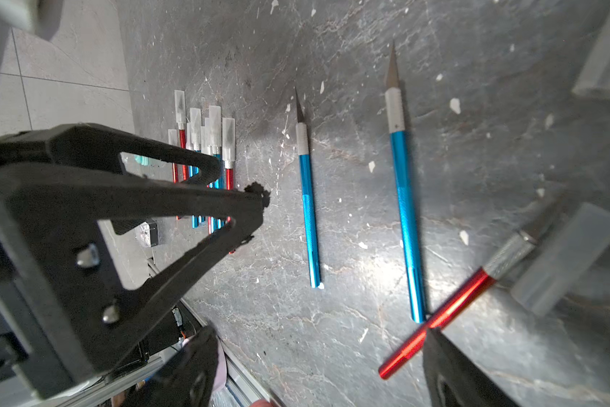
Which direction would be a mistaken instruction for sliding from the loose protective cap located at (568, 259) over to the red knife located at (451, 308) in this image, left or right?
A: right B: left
A

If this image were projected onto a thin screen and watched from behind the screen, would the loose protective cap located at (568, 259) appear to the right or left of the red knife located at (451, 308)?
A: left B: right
A

